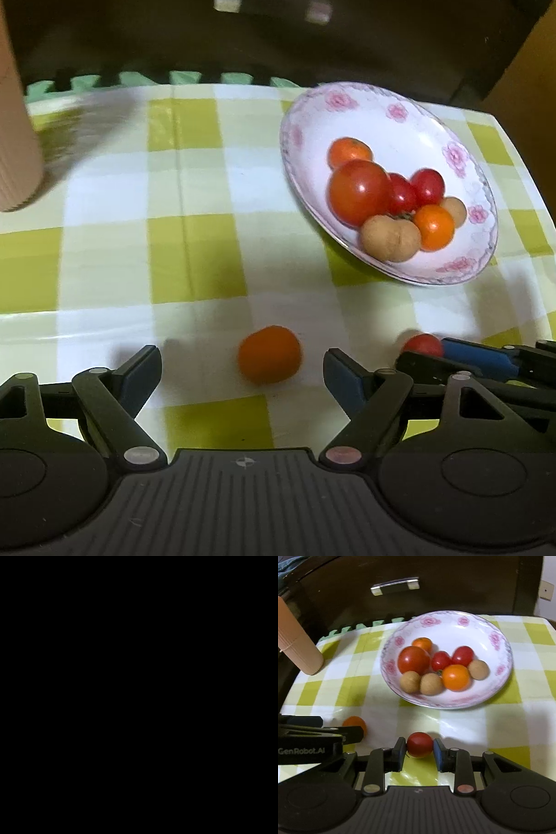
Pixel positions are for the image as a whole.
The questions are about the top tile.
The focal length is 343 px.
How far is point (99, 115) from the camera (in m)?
0.234
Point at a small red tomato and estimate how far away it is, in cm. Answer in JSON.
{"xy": [422, 345], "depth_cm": 17.1}
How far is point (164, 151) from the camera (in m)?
0.229
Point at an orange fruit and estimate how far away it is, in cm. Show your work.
Position in the image: (270, 354)
Edges: (237, 364), (301, 346)
Size in the image = sqrt((301 - 237)^2 + (364 - 346)^2) = 66 px
Actual size ≈ 3.3 cm
Distance = focal length * actual size / size in the image = 343 * 3.3 / 66 = 17.1 cm
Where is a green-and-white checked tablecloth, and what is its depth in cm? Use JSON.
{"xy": [108, 259], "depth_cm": 19.2}
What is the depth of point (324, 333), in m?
0.197
